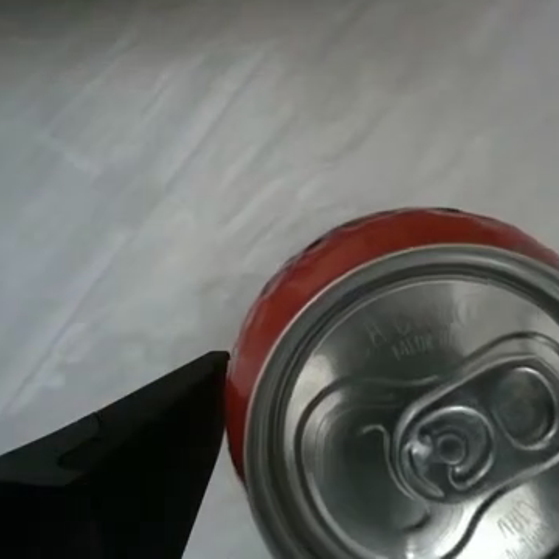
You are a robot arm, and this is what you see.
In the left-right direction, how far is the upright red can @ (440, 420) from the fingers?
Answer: 0.4 cm to the right
